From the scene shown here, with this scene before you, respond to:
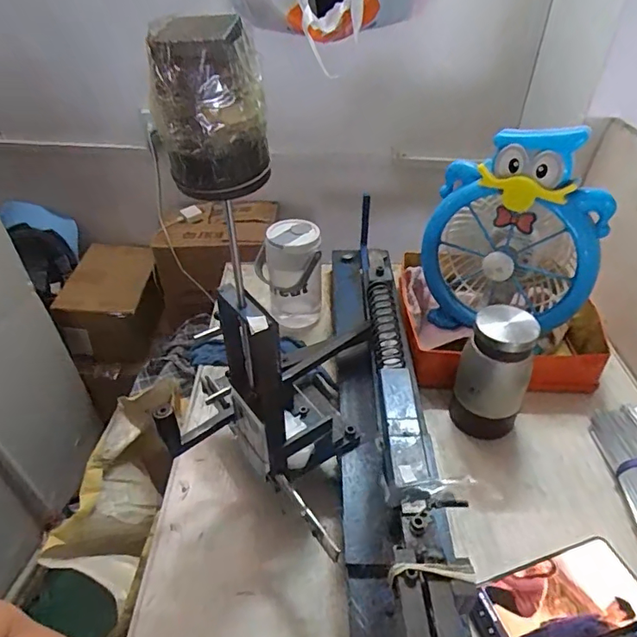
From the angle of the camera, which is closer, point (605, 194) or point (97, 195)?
point (605, 194)

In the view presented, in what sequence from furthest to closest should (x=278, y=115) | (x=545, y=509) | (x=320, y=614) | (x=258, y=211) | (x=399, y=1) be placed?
(x=258, y=211) > (x=278, y=115) > (x=399, y=1) > (x=545, y=509) > (x=320, y=614)

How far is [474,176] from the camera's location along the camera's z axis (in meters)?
0.67

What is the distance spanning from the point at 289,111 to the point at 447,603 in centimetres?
95.0

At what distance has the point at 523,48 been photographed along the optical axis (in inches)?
41.30

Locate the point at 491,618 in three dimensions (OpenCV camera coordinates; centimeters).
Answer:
(15.5, 26.8, 43.9)

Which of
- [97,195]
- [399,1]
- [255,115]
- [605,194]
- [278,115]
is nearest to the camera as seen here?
[255,115]

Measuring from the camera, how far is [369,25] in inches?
34.68

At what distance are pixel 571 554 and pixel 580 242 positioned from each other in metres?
0.37

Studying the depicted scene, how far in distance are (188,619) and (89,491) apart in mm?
290

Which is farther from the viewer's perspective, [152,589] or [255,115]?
[152,589]

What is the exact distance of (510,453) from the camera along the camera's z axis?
590 mm

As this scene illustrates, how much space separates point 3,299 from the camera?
3.247 feet

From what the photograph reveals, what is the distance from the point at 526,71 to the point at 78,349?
4.027 feet

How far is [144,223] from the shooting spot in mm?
1575

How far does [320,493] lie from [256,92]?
16.79 inches

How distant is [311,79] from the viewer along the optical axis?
0.95 metres

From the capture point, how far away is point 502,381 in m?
0.55

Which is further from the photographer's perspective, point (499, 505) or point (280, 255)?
point (280, 255)

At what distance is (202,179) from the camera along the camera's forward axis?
28.5 centimetres

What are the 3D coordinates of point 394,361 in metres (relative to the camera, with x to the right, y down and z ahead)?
(0.077, 0.043, 0.492)

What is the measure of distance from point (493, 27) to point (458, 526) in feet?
3.30

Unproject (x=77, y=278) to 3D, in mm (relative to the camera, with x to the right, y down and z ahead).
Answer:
(-598, -100, 1217)
